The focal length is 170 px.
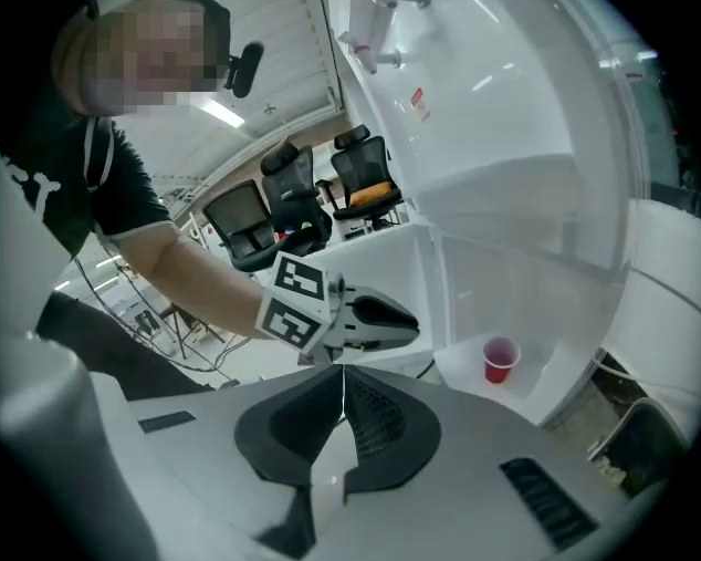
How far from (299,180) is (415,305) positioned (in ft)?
3.58

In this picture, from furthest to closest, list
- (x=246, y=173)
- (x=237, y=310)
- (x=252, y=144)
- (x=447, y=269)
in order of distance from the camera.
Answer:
(x=246, y=173)
(x=252, y=144)
(x=447, y=269)
(x=237, y=310)

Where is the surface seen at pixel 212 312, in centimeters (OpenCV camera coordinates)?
(-20.4, 4.8, 20.4)

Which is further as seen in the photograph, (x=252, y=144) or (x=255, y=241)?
(x=252, y=144)

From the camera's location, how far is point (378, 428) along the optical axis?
0.06 meters

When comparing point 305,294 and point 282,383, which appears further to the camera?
point 305,294

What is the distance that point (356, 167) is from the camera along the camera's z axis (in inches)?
53.05

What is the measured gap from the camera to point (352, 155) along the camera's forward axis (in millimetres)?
1329

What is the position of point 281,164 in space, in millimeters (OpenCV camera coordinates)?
(-496, -840, 1017)

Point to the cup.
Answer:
(500, 360)

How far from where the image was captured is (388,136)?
0.703ft

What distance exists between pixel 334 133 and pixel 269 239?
2.93 metres

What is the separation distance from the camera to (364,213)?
3.480ft

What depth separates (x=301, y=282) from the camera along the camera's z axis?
15.8cm

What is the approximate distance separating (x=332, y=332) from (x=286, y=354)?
2.324 feet

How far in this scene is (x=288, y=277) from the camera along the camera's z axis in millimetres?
154

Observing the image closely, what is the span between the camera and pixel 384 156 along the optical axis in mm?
1244

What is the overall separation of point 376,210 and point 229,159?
3.65m
